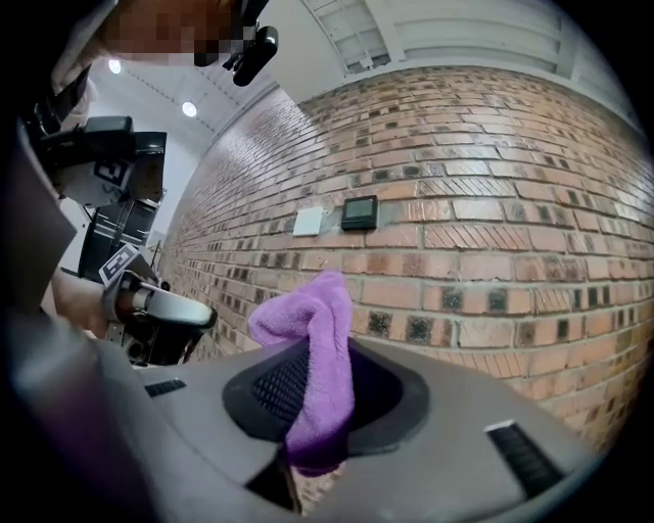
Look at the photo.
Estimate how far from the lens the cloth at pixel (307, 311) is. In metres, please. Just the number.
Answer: 0.107
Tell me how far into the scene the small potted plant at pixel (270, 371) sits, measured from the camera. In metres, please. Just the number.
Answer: Can't see any small potted plant
